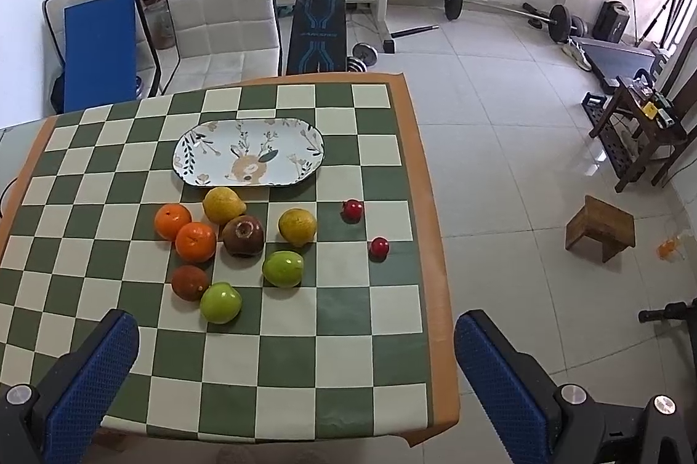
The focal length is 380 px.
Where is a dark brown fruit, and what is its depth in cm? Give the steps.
Position in the image: (242, 237)
Edge pixels: (221, 235), (264, 235)
Size in the image = 264 - 221 = 43 px
Physical size ≈ 6.5 cm
Distance = focal length * physical size / size in the image = 380 * 6.5 / 43 = 57.4 cm
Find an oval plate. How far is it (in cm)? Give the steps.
Position in the image: (225, 151)
Edge pixels: (173, 154), (323, 150)
Size in the image = sqrt((323 - 173)^2 + (154 - 150)^2) = 150 px
Physical size ≈ 28.0 cm
Distance = focal length * physical size / size in the image = 380 * 28.0 / 150 = 70.9 cm
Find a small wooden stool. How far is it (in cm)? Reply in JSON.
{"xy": [601, 220], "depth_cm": 112.4}
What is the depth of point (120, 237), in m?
0.626
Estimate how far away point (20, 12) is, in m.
0.977
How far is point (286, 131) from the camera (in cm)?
71.1
